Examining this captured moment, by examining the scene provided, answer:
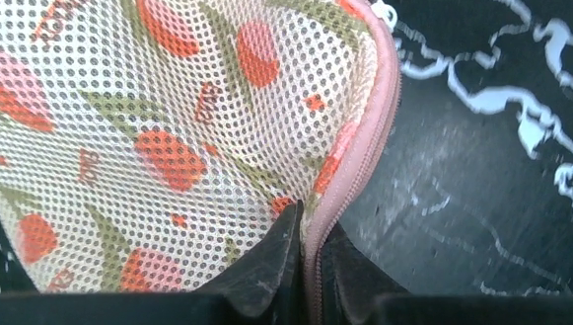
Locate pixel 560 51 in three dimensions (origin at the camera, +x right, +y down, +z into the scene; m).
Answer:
(0.141, -0.057, 0.208)

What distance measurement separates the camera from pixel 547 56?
20.8 centimetres

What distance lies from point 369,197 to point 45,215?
139mm

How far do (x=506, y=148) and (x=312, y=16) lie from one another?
0.134 meters

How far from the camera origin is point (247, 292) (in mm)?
77

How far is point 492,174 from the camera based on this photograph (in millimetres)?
209

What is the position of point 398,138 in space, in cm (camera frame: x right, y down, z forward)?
(5.7, -1.2, 21.0)

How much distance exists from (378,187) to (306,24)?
4.01 inches

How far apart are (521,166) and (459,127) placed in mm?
38

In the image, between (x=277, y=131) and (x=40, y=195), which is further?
(x=40, y=195)

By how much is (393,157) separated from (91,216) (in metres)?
0.136

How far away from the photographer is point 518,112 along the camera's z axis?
20.9cm

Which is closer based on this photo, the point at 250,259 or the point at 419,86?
the point at 250,259

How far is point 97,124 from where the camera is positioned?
0.472 feet

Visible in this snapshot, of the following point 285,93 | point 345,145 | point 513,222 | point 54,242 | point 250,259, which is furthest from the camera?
point 513,222

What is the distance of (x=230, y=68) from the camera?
16.0 cm

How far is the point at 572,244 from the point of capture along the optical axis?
208 millimetres

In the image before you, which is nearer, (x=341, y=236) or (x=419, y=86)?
(x=341, y=236)

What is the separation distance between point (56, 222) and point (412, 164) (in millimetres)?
157

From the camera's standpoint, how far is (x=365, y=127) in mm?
118

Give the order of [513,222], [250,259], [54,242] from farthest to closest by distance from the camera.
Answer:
1. [513,222]
2. [54,242]
3. [250,259]

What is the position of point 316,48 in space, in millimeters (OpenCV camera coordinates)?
(9, -35, 133)

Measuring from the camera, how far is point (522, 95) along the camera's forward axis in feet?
0.684
